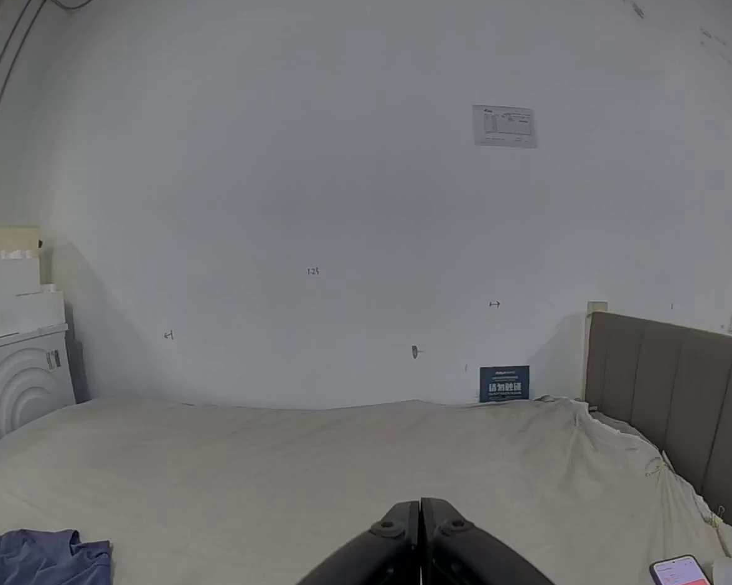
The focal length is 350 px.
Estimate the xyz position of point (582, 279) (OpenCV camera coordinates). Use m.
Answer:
(0.741, -0.069, 1.070)

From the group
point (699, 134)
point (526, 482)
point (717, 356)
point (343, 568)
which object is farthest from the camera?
point (699, 134)

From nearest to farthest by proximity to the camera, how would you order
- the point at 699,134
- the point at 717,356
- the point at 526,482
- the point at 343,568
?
the point at 343,568 → the point at 717,356 → the point at 526,482 → the point at 699,134

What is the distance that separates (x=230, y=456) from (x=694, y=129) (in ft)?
6.68

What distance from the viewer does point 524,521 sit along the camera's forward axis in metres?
0.44

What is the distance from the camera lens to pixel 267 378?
1.25 metres

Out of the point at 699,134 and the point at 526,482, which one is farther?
the point at 699,134

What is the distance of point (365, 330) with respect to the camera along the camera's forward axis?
118.9 cm

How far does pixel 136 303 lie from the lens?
4.418 ft

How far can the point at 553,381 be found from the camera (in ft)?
3.56

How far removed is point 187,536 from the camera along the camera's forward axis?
45.7 cm

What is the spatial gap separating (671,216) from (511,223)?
2.223 feet

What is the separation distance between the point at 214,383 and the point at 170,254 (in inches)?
21.29

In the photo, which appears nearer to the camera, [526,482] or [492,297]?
[526,482]

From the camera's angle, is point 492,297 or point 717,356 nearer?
point 717,356

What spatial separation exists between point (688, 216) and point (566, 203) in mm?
566

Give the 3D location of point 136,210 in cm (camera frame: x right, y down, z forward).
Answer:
(-100.1, -38.4, 134.2)

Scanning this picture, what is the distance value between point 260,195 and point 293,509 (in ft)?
3.42

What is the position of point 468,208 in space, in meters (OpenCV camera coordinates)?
(0.331, -0.289, 1.134)

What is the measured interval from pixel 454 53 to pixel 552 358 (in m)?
1.18

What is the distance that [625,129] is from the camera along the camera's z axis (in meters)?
1.02

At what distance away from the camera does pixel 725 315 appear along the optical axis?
3.106 ft

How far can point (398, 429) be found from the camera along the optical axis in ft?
2.98
